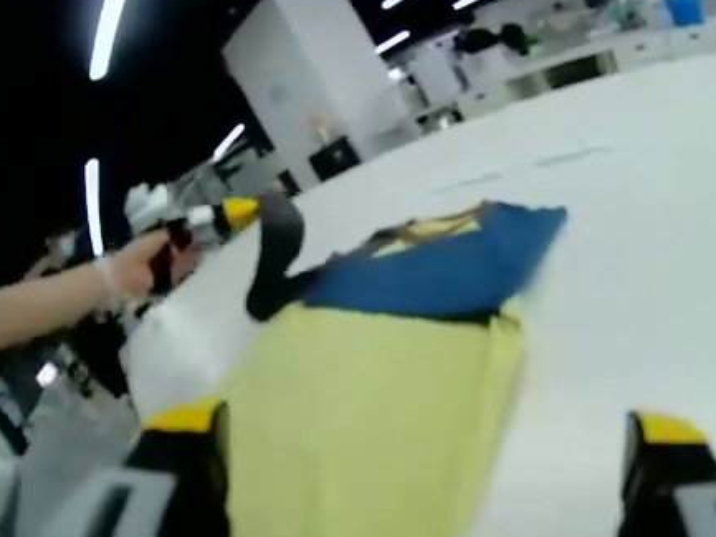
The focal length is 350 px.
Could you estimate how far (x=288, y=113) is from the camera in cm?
306.7

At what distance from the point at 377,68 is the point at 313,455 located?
368.0cm

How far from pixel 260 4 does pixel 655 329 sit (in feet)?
11.815

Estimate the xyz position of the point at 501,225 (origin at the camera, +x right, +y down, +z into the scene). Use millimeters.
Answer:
(150, -45, 338)

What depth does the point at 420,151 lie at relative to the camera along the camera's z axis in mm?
994

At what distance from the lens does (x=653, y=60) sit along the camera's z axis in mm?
1225

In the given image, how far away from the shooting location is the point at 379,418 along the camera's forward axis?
22.5cm

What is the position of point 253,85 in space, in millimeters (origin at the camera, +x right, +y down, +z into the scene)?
(-1143, -1832, 3092)

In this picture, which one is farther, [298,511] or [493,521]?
[298,511]

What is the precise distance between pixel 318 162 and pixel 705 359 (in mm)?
3063

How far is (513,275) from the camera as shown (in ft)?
0.862

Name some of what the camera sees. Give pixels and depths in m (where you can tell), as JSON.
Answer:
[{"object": "garment", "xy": [372, 433], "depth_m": 0.216}, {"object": "black cloth", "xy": [273, 268]}]

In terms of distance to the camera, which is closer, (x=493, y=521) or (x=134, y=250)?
(x=493, y=521)

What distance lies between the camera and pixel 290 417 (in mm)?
280

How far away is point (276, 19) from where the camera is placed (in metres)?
2.502

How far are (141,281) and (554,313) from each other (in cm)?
45.7

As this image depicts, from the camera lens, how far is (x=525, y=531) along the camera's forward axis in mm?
109

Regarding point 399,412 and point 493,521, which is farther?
point 399,412
